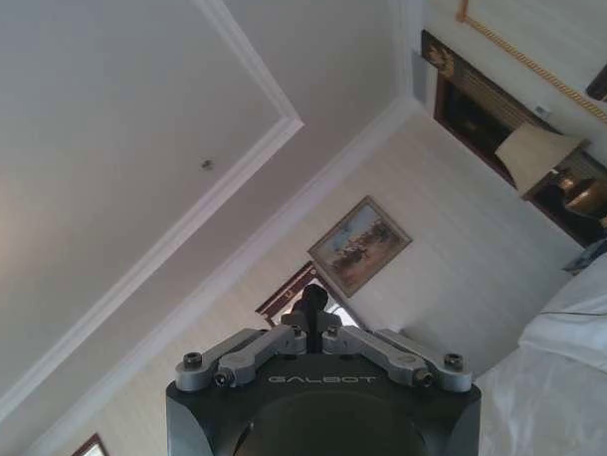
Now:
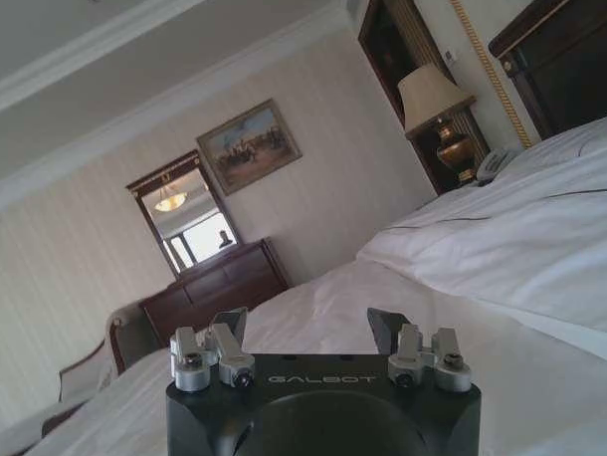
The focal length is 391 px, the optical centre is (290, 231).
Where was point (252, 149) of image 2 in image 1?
[361, 247]
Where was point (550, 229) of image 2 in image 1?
out of view
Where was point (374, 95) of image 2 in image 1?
[468, 162]
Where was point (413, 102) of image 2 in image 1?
[520, 165]
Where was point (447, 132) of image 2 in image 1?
[569, 182]
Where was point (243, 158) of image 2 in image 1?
[355, 258]
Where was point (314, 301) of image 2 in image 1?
[500, 412]
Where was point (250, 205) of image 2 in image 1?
[374, 301]
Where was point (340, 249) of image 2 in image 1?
[483, 326]
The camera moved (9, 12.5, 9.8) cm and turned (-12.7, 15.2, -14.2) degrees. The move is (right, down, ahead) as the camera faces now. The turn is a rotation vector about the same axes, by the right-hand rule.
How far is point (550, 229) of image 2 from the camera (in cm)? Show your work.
In image 1: out of view, so can't triangulate
Estimated depth: about 49.3 cm
